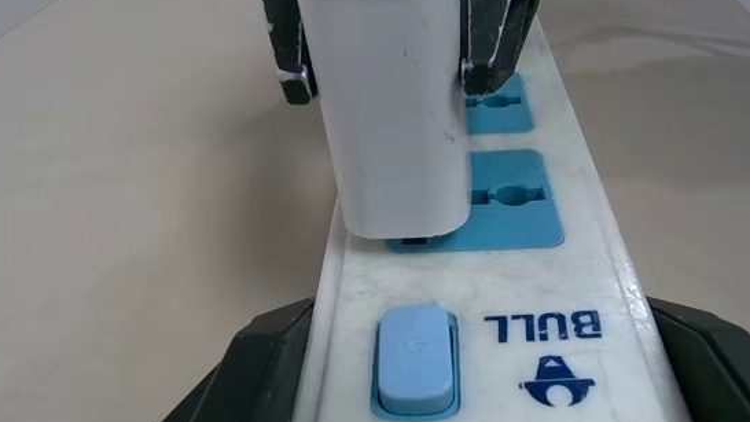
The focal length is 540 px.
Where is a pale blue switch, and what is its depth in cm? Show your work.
Position in the image: (414, 362)
Endpoints: (377, 360), (452, 360)
Apparent span = 452 − 377 = 75 px
Physical span ≈ 1.1 cm
Distance = focal length × physical span ÷ apparent span = 540 × 1.1 ÷ 75 = 7.9 cm
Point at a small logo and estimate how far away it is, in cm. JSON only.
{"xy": [554, 373], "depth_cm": 7.8}
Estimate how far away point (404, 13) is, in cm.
6.7
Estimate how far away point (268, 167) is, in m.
0.18
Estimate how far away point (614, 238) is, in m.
0.10
